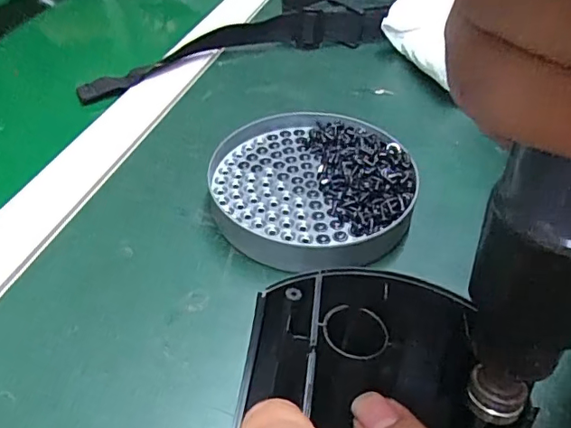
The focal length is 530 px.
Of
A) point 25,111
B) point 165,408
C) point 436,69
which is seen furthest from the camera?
point 25,111

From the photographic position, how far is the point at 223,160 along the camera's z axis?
314 millimetres

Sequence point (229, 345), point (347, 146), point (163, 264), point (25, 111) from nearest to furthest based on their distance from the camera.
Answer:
1. point (229, 345)
2. point (163, 264)
3. point (347, 146)
4. point (25, 111)

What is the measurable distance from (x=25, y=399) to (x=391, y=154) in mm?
219

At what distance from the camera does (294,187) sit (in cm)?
29.7

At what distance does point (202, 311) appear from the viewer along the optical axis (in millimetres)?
248

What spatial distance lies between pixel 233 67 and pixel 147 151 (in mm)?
120

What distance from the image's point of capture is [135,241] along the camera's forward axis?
279mm

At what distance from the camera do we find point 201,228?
0.288 meters

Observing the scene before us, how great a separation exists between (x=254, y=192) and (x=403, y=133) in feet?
0.394

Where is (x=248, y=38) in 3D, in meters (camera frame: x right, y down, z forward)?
(-0.031, -0.144, 0.431)

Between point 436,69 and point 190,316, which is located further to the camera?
point 436,69

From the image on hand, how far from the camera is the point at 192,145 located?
0.344 m

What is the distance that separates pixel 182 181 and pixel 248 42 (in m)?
0.170

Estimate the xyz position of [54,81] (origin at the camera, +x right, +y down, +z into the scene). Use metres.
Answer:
(-0.401, -0.230, 0.893)

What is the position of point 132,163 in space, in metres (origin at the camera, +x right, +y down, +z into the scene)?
(-0.098, -0.032, 0.333)

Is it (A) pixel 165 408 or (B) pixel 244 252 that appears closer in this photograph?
(A) pixel 165 408

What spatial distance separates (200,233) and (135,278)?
4.4cm

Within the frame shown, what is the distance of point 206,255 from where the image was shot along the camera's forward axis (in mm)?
273

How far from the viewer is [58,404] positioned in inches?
8.31

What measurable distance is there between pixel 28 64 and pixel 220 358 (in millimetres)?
807

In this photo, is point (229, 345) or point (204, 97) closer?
point (229, 345)

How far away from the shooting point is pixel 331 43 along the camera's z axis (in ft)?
1.442
